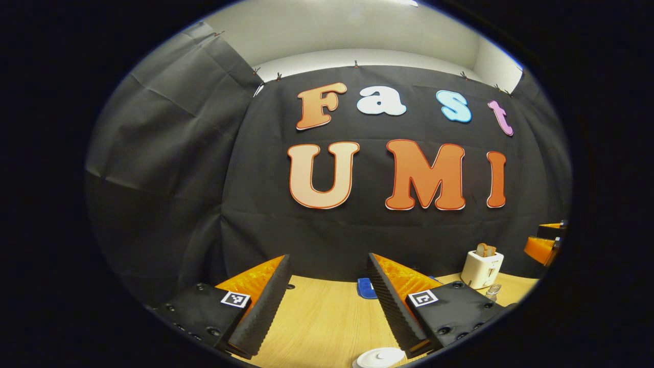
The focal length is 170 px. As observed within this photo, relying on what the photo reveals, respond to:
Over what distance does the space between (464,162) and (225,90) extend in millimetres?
1270

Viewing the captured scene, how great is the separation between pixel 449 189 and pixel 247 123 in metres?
1.08

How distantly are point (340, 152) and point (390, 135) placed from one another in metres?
0.25

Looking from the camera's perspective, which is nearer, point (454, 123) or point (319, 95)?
point (454, 123)

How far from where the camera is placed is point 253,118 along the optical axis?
77.9cm

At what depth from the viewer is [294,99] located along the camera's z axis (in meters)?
0.82

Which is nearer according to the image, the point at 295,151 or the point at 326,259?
the point at 326,259

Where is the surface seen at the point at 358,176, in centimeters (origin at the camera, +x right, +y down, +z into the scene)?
(13.3, -5.6, 67.8)

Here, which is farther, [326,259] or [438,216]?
[326,259]

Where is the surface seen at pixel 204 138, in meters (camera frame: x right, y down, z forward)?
(-0.550, -0.251, 0.546)

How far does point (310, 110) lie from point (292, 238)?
0.75 meters

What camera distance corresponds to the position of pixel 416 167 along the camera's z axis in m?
0.61

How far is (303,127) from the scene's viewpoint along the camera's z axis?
0.78 meters

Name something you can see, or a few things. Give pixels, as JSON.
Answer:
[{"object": "white teacup lid", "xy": [379, 357]}, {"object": "wooden table", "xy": [327, 322]}]

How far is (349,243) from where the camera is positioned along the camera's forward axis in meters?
0.65

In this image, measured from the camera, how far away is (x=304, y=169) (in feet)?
2.42

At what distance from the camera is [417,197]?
1.972 ft

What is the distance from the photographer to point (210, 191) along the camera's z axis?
61.6 cm
